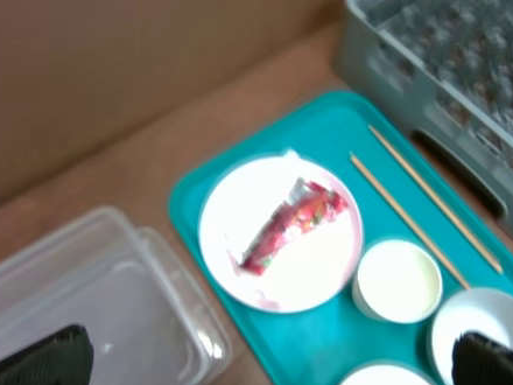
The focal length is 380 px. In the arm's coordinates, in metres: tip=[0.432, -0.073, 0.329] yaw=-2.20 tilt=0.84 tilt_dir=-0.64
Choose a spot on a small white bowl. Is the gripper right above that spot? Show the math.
Small white bowl: pixel (398, 287)
Going straight down, the gripper lands at: (268, 358)
Gap right in the image ~ 0.118 m
Gap up in the image ~ 0.062 m
Image right, in the arm's axes = (cos(yaw), sin(yaw)) = (cos(-2.20), sin(-2.20)) = (-0.589, -0.808)
Image up, in the arm's axes = (-sin(yaw), cos(yaw)) = (0.808, -0.589)
Move = gap right * image right + gap up * image up = 0.118 * (-0.589, -0.808) + 0.062 * (0.808, -0.589) = (-0.019, -0.132) m
Goal = tip + move = (0.432, -0.073) + (-0.019, -0.132) = (0.413, -0.205) m
Length of the move = sqrt((-0.019)**2 + (-0.132)**2) = 0.133 m
Lined up (within 0.02 m)? 0.133 >= 0.02, so no
